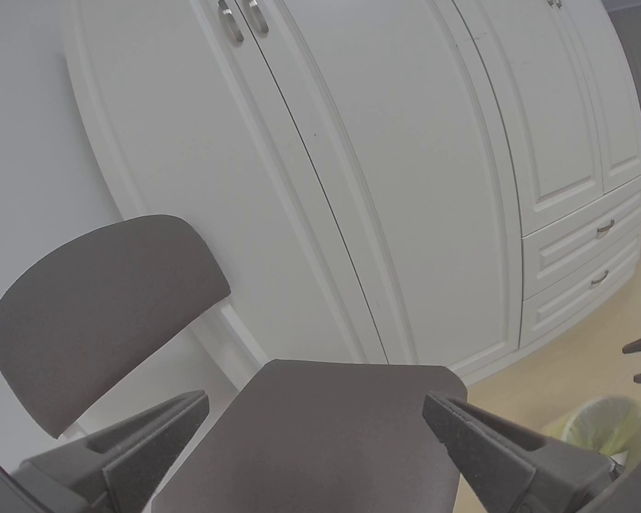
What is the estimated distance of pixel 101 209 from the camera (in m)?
0.52

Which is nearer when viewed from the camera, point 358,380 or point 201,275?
point 358,380

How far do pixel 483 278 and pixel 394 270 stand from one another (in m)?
0.23

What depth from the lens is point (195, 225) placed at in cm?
41.9

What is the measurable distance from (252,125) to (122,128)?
0.27m

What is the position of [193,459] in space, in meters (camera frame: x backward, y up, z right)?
(-0.261, -0.310, -0.198)

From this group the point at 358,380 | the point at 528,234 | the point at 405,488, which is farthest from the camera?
the point at 528,234

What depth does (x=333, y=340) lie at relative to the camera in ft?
1.68

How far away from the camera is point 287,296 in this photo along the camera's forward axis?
0.47 metres

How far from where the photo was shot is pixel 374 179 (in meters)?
0.41

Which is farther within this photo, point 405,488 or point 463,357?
point 463,357

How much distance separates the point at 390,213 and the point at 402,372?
0.902ft

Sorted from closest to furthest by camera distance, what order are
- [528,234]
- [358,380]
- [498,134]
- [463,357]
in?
[358,380], [498,134], [528,234], [463,357]

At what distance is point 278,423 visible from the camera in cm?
29.2

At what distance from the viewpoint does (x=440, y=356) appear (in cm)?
54.9

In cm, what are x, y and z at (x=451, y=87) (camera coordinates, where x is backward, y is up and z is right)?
(-36.1, 32.0, 24.3)

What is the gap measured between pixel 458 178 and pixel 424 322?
1.044 feet

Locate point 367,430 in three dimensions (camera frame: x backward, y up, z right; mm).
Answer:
(-237, -206, 58)

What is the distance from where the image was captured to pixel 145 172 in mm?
383

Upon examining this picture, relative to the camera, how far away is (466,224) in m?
0.44

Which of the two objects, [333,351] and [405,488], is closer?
[405,488]

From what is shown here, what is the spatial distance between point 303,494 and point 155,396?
550 millimetres

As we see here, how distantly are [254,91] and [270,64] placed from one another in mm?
56
